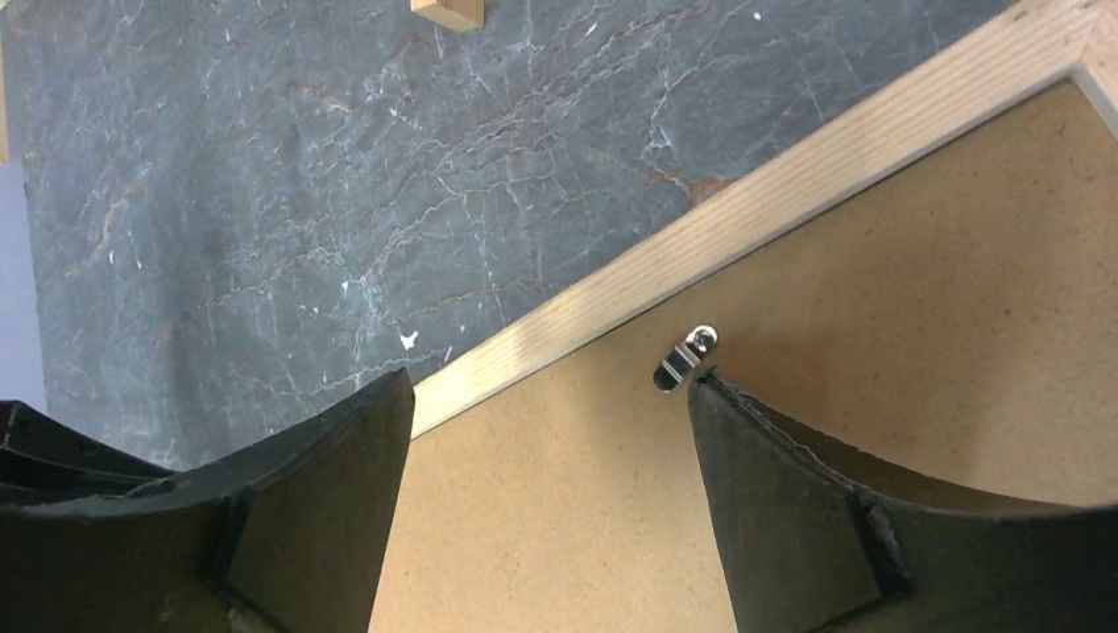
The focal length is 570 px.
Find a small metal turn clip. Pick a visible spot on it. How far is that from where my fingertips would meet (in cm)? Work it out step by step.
Where the fingertips would meet: at (550, 382), depth ≈ 15.0 cm
Small metal turn clip: at (687, 358), depth ≈ 15.4 cm
Forward = object depth − fingertip depth = 15.4 − 15.0 = 0.4 cm
Right of the fingertips ≈ 3.7 cm
Down from the fingertips ≈ -0.6 cm
Distance = √(forward² + right² + down²) = √(0.4² + 3.7² + (-0.6)²) = 3.8 cm
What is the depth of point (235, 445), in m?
0.325
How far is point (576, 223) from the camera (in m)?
0.183
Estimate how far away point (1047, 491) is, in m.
0.119
